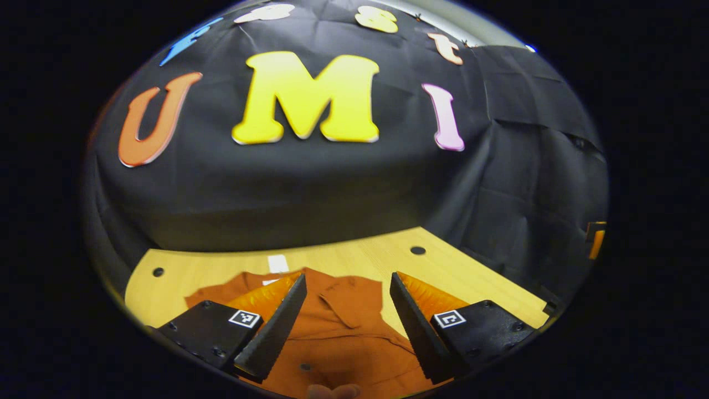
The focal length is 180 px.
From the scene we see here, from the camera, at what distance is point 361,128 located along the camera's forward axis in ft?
1.28

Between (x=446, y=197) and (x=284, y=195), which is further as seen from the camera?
(x=446, y=197)

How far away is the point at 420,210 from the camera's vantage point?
620 mm

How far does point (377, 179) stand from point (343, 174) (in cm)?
10.0

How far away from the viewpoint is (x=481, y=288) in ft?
1.11

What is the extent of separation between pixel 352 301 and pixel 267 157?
38.9 centimetres

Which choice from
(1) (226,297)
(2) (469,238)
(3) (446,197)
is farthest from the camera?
(2) (469,238)

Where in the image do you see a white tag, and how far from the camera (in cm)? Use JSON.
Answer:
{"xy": [277, 264], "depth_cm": 43.6}

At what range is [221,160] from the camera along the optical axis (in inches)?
12.04

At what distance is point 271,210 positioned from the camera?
408mm

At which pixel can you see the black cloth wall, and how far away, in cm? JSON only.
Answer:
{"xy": [311, 188], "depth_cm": 41.7}

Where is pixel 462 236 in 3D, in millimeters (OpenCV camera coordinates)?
(579, 192, 789)

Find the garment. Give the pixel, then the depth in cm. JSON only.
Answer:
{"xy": [343, 326], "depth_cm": 23.4}

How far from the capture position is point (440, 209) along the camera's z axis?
670mm

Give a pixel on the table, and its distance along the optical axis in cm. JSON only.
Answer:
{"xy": [477, 275], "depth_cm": 39.6}

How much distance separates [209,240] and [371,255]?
495 mm

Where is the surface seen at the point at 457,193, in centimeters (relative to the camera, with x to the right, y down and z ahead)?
(44.6, -5.3, 65.7)

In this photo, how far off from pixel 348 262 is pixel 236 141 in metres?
0.45

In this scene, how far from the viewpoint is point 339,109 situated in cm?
35.7

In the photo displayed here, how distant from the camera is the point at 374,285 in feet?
1.25
